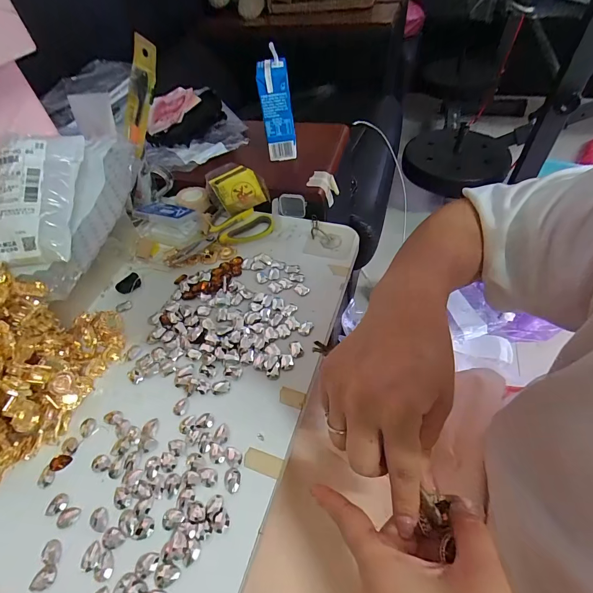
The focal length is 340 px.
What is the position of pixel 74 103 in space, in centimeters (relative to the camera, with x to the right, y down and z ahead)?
(-28.3, -24.6, 42.8)

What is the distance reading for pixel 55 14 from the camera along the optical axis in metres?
0.609

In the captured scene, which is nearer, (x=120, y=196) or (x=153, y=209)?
(x=120, y=196)

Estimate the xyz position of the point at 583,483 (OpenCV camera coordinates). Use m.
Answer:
(0.187, 0.122, 0.219)

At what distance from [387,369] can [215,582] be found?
192 millimetres

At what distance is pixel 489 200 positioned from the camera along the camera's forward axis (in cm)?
30.1

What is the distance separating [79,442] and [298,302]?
0.242 m

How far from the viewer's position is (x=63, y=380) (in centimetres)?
30.0

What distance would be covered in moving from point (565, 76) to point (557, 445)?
0.869m

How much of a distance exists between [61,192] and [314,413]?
1.118 feet

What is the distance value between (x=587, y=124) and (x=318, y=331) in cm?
142.5

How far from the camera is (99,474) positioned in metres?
0.278

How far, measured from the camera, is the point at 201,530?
0.812ft

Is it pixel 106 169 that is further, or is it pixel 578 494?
pixel 106 169

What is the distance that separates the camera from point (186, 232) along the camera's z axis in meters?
0.455

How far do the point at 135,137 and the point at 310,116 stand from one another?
35.59 inches

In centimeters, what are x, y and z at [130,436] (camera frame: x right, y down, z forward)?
(-14.6, 12.4, 29.7)

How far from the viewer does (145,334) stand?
36.2 centimetres

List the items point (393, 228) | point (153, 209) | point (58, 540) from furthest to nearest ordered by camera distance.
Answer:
point (393, 228) → point (153, 209) → point (58, 540)

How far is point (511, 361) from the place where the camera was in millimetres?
805

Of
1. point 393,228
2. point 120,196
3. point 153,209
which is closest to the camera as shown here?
point 120,196

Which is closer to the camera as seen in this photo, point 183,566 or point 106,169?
point 183,566

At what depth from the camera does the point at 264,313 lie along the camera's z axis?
365mm
